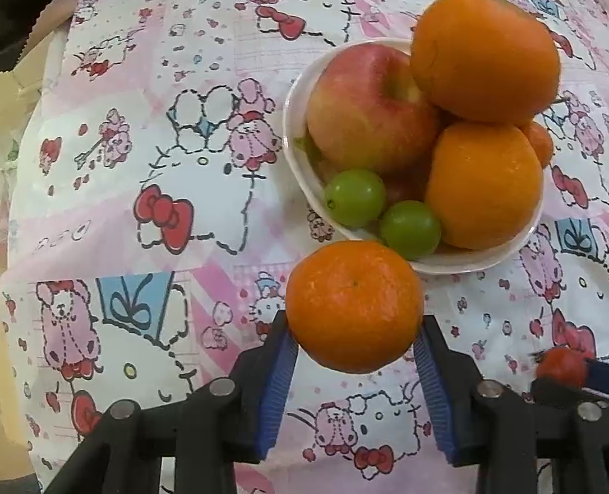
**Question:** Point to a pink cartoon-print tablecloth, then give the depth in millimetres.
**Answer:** <173, 190>, 203 millimetres

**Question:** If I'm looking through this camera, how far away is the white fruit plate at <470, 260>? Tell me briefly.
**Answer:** Estimated at 191 millimetres.

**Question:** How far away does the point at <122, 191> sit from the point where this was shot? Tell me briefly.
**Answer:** It's roughly 208 millimetres from the lens.

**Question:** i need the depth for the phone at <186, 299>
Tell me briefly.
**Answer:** I don't see any phone in this image.

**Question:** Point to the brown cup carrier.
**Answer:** This photo doesn't show any brown cup carrier.

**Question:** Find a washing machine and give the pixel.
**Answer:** I don't see a washing machine.

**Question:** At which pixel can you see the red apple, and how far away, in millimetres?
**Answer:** <369, 112>, 167 millimetres

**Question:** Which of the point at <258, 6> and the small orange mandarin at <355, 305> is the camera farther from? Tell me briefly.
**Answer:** Farther: the point at <258, 6>

